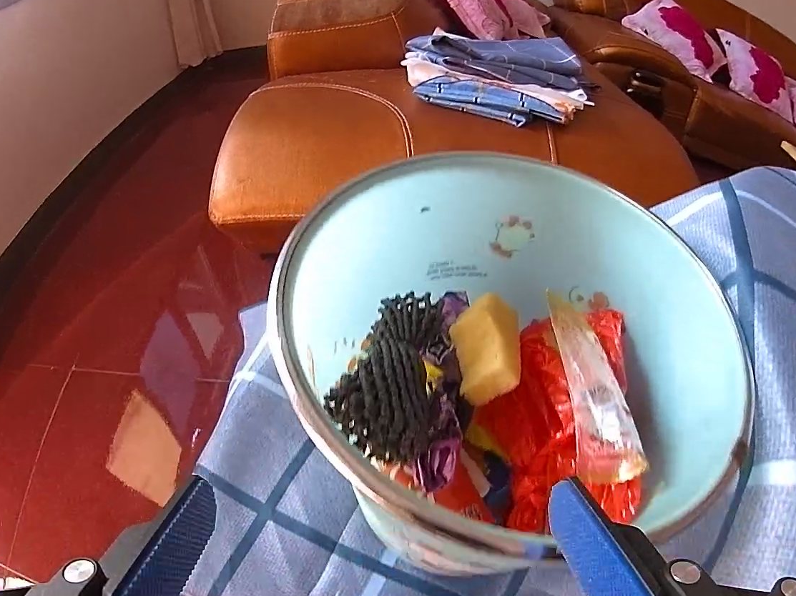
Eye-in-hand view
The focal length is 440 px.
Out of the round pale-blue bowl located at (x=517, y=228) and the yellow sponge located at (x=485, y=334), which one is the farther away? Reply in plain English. Of the round pale-blue bowl located at (x=517, y=228) and the yellow sponge located at (x=485, y=334), the one farther from the camera is the round pale-blue bowl.
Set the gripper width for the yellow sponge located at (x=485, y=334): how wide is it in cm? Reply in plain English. The yellow sponge located at (x=485, y=334) is roughly 3.4 cm across.
